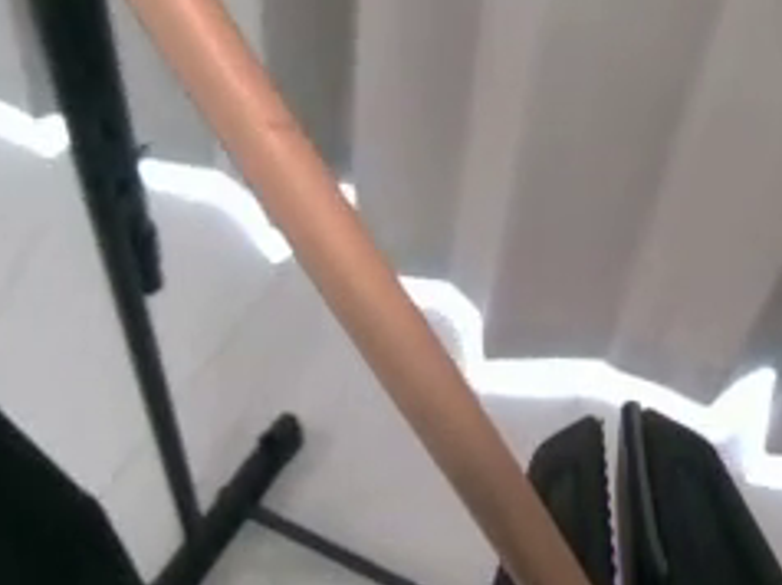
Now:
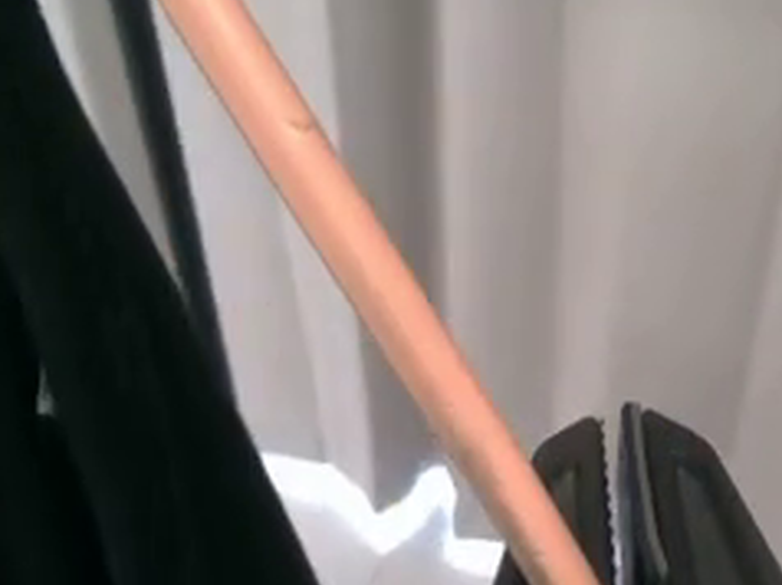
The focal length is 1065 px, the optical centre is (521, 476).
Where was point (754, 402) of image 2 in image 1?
[694, 133]
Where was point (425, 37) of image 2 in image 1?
out of view
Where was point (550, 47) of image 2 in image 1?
out of view
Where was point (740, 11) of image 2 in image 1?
out of view
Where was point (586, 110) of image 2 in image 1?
out of view
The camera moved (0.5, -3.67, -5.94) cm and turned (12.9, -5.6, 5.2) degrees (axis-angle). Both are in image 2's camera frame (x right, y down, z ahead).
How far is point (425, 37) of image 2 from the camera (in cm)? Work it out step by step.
In image 1: out of view, so can't triangulate
Depth by eye: about 96.4 cm
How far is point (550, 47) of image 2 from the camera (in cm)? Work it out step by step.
In image 1: out of view, so can't triangulate
Depth by eye: about 90.8 cm
